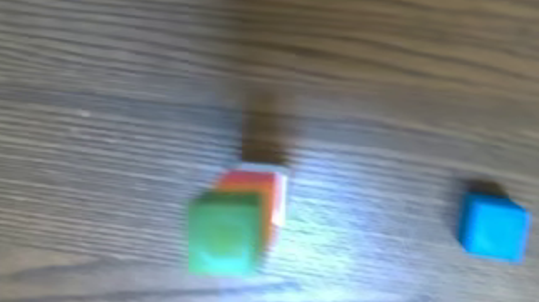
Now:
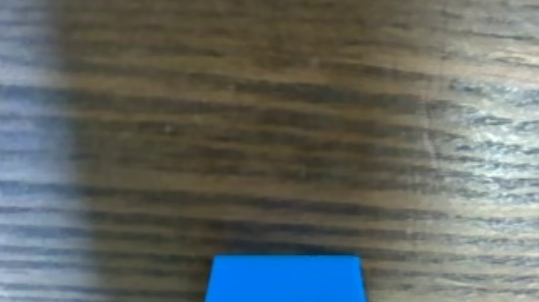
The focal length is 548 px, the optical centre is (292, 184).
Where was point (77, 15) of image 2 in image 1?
[438, 110]
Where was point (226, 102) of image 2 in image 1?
[474, 140]
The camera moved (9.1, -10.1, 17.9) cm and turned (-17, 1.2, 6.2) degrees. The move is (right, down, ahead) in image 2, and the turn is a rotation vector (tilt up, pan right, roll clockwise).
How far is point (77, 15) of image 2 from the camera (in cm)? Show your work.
Match in image 1: (438, 110)
Lens distortion: small
With the camera's turn undone = (438, 110) rotated by (17, -1.2, -6.2) degrees = (420, -84)
Parallax in x = 420 - 77 = 343 px
Pixels from centre = 420 - 292 = 128 px
Depth = (focal length × move right - pixels from centre × move ahead) / parallax = (548 × 9.1 - 128 × 17.9) / 343 = (4986.8 - 2291.2) / 343 = 2695.6 / 343 = 7.9 cm
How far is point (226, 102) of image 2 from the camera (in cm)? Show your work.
Match in image 1: (474, 140)
Lens distortion: small
With the camera's turn undone = (474, 140) rotated by (17, -1.2, -6.2) degrees = (459, -53)
Parallax in x = 459 - 226 = 233 px
Pixels from centre = 459 - 292 = 167 px
Depth = (focal length × move right - pixels from centre × move ahead) / parallax = (548 × 9.1 - 167 × 17.9) / 233 = (4986.8 - 2989.3) / 233 = 1997.5 / 233 = 8.6 cm
